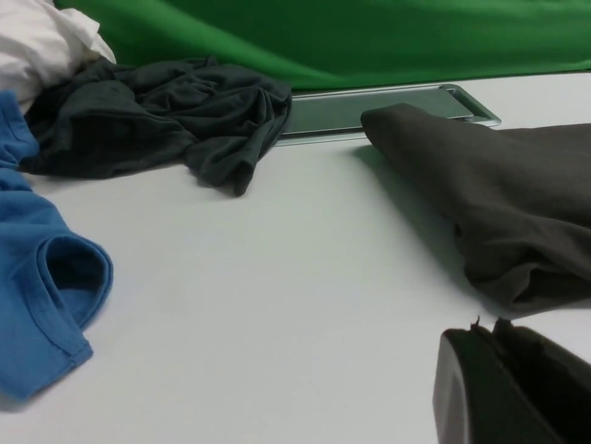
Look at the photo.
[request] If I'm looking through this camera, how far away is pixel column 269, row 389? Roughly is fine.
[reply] 30 centimeters
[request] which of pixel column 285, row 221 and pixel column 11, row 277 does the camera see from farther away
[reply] pixel column 285, row 221
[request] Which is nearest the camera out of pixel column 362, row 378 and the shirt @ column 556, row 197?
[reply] pixel column 362, row 378
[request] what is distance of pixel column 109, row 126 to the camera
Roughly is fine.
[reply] 48 centimeters
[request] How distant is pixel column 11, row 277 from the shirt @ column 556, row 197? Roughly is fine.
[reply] 35 centimeters
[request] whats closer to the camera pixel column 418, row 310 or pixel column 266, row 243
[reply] pixel column 418, row 310
